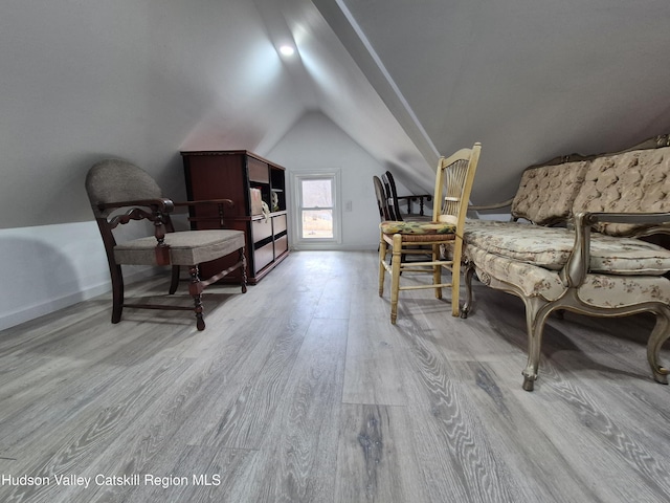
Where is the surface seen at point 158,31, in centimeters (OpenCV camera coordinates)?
(-97, -120, 149)

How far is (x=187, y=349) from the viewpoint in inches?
52.1

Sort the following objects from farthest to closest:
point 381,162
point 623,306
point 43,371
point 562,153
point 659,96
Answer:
point 381,162 → point 562,153 → point 659,96 → point 43,371 → point 623,306

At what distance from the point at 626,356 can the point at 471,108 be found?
1574mm

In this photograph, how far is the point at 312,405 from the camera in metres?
0.94

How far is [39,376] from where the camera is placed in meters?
1.13

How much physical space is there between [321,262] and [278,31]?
7.10 feet

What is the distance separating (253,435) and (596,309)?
4.11 feet

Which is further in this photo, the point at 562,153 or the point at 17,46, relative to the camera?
the point at 562,153

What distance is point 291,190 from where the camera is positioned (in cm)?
404

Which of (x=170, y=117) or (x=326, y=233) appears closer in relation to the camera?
(x=170, y=117)

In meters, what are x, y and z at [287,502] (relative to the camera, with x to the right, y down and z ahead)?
(-0.11, 0.59, 0.64)

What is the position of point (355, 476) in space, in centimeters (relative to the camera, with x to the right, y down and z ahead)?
(5, 57, 69)

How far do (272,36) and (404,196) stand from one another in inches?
95.7

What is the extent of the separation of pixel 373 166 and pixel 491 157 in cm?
190

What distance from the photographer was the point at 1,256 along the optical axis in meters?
1.60

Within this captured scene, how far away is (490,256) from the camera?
129 centimetres

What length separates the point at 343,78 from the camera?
2.10 metres

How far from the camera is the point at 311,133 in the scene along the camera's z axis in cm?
390

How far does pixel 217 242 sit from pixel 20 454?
1.09 meters

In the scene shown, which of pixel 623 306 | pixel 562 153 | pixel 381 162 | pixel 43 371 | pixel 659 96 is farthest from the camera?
pixel 381 162

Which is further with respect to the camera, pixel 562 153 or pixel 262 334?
pixel 562 153

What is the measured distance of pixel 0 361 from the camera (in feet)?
4.09
